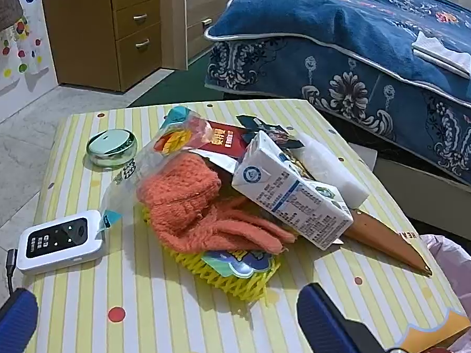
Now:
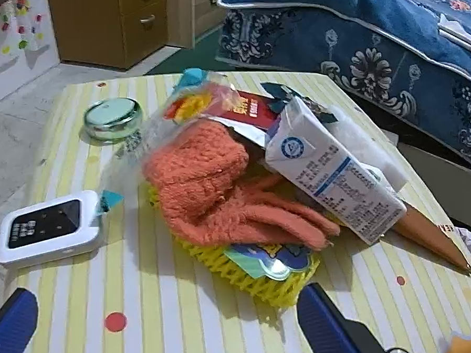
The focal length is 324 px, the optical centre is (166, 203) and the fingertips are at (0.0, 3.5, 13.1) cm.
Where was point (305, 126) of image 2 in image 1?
[261, 157]
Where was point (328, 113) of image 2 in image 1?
[294, 140]
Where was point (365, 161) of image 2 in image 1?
[325, 180]
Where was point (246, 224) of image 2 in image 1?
[217, 235]
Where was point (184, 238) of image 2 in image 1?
[170, 247]
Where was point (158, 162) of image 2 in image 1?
[149, 187]
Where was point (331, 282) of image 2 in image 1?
[294, 281]
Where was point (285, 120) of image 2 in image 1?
[249, 151]
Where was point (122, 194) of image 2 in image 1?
[120, 213]
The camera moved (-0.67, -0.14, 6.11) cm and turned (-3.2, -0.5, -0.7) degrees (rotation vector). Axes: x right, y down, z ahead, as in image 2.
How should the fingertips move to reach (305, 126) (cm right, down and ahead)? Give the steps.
Match in image 1: (261, 157)
Lens distortion: too large to triangulate
Depth by eye: about 18.0 cm
Right of the camera: about 8.4 cm
Down from the camera: about -4.7 cm
Offset = (right, down, depth) - fingertips = (8.4, -4.7, 18.0) - (0.0, 3.5, 13.1) = (8.4, -8.2, 4.9) cm
Would the fingertips close on that exact spot? no
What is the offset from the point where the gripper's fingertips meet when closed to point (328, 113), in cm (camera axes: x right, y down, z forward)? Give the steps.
Match in image 1: (294, 140)
Lens distortion: too large to triangulate
Depth by eye: about 28.9 cm
Right of the camera: about 16.3 cm
Down from the camera: about -9.0 cm
Offset = (right, down, depth) - fingertips = (16.3, -9.0, 28.9) - (0.0, 3.5, 13.1) = (16.3, -12.5, 15.8) cm
Would the fingertips close on that exact spot? no
